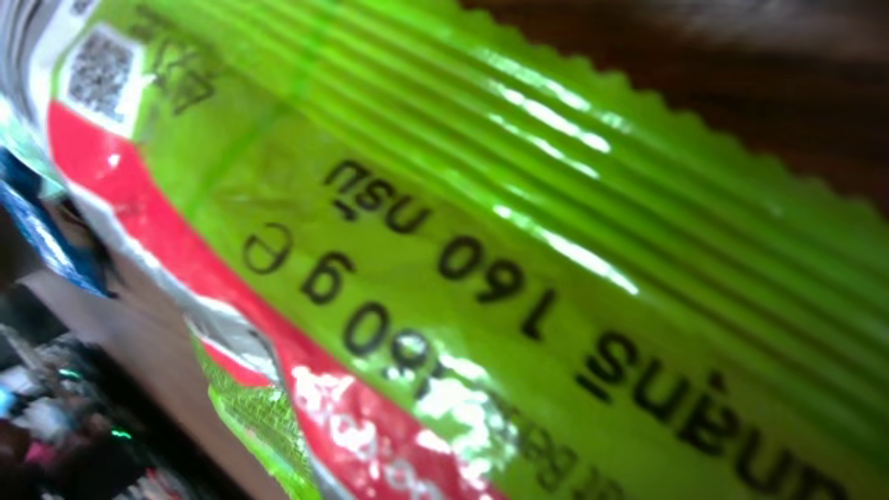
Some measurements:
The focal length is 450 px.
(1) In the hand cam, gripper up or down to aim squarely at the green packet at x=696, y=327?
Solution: up
